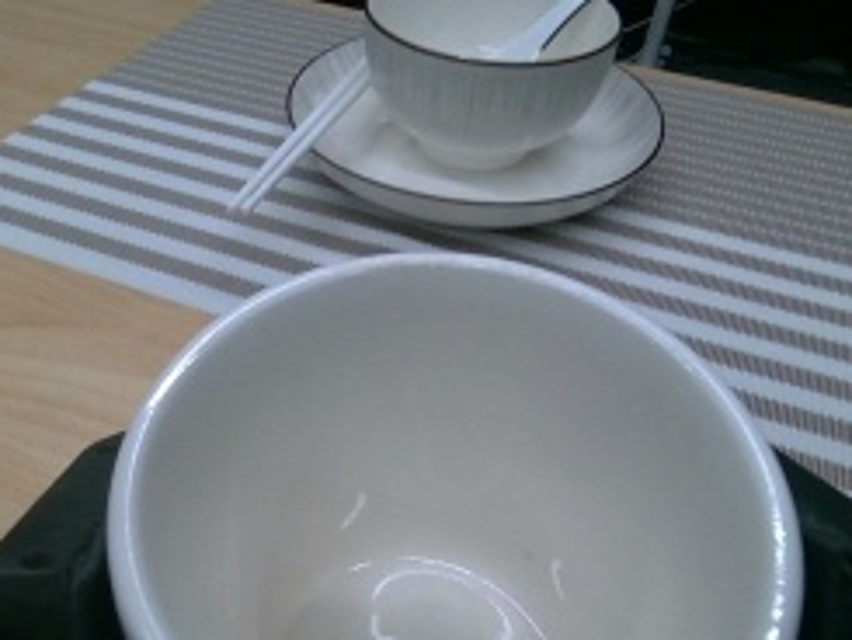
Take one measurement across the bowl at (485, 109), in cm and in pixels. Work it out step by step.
Real size ~ 9.9 cm
Edge pixels: (373, 85), (599, 85)
Size in pixels = 599 - 373 = 226 px
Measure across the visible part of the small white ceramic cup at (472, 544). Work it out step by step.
Real size ~ 6.4 cm
Edge pixels: (109, 544), (798, 544)
Size in pixels = 798 - 109 = 689 px
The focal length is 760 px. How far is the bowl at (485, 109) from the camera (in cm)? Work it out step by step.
Depth = focal length * real size / size in pixels = 760 * 9.9 / 226 = 33.3 cm
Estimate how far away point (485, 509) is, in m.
0.115
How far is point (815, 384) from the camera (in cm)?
29.2
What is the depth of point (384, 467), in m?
0.112
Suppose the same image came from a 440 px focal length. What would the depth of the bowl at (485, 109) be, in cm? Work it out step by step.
Depth = focal length * real size / size in pixels = 440 * 9.9 / 226 = 19.3 cm
